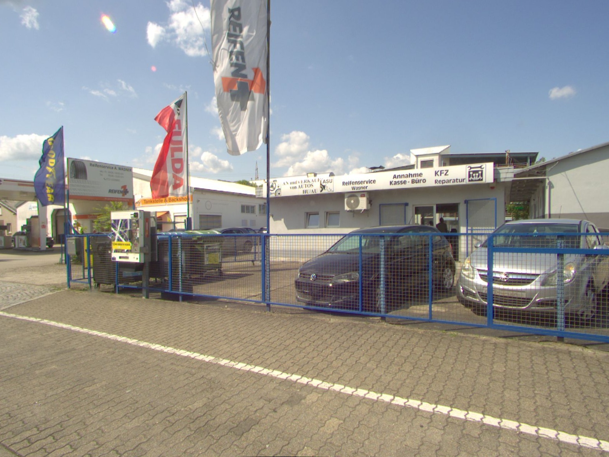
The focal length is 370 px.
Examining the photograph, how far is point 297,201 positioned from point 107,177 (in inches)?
331

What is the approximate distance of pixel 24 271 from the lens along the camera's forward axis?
1308 centimetres

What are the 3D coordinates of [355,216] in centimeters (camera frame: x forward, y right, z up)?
(1542, 206, 49)

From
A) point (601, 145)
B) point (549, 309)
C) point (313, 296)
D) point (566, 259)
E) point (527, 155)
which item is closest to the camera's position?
point (566, 259)

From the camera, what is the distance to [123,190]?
34.5 feet

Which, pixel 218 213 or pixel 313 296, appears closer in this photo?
pixel 313 296

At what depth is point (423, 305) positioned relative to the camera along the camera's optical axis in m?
6.85

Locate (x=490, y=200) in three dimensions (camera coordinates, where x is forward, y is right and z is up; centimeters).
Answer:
(1314, 629, 91)

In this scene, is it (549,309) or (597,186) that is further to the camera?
(597,186)

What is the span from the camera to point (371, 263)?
541 centimetres

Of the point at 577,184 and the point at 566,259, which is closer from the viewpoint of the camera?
the point at 566,259

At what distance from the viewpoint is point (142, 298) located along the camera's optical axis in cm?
767

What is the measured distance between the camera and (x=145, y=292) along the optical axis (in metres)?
7.89

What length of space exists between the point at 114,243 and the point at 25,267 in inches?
398

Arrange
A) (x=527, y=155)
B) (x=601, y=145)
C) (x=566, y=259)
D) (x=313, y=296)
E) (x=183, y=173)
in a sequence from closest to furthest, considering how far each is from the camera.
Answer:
(x=566, y=259) < (x=313, y=296) < (x=183, y=173) < (x=601, y=145) < (x=527, y=155)

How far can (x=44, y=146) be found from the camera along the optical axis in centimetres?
1547

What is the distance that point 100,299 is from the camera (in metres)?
7.41

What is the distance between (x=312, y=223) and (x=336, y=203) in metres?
4.18

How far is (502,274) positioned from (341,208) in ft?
35.7

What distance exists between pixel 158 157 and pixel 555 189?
28529mm

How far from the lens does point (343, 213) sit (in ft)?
51.4

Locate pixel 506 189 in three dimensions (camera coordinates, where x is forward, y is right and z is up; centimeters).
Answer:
(1301, 673, 127)

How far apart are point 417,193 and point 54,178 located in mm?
15710
